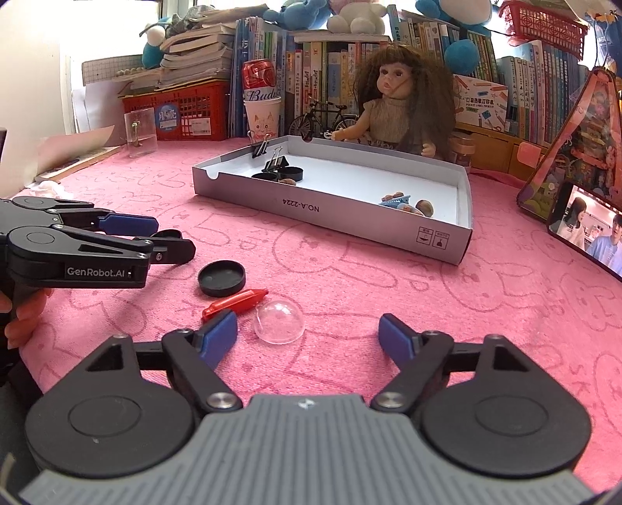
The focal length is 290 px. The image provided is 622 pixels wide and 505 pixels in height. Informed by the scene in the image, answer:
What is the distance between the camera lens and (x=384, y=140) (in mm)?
477

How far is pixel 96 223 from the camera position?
191 mm

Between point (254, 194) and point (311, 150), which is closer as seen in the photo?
point (254, 194)

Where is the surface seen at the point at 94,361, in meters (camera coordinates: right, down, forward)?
(-0.064, 0.034, 0.064)

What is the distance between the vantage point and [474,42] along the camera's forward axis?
1.365ft

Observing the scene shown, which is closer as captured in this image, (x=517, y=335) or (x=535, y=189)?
(x=517, y=335)

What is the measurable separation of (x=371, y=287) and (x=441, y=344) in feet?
0.385

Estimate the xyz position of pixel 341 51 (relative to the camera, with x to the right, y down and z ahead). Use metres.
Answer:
(0.073, -0.424, 0.519)

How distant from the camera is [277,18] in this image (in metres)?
0.526

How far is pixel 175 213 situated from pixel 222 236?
0.082m

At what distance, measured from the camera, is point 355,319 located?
0.176 m

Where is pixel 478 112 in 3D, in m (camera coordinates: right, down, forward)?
(0.332, -0.265, 0.448)

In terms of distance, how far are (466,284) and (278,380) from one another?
159 mm

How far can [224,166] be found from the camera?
0.362 metres

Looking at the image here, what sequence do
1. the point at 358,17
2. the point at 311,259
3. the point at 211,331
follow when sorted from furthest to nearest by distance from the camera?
the point at 358,17, the point at 311,259, the point at 211,331

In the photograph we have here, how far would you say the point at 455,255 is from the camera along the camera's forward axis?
0.220m

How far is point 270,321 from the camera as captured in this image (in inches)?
6.77

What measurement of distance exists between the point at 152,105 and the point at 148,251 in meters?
0.711

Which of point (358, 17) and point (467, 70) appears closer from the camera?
point (467, 70)

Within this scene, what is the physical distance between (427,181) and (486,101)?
0.249 m

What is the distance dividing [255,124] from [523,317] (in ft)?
1.841

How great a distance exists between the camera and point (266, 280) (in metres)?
0.204

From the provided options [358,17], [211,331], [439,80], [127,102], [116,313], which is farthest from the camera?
[127,102]
